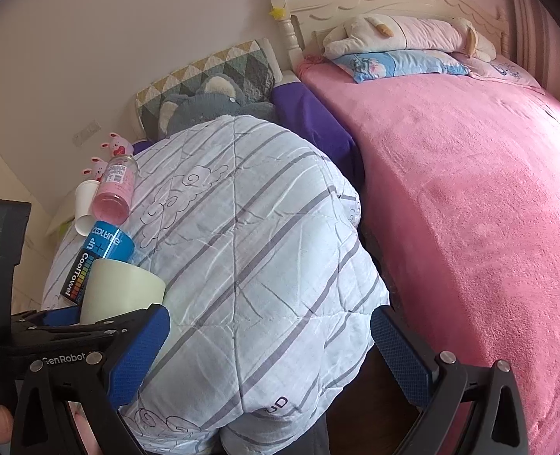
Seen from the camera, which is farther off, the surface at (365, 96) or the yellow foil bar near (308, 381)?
no yellow foil bar in this image

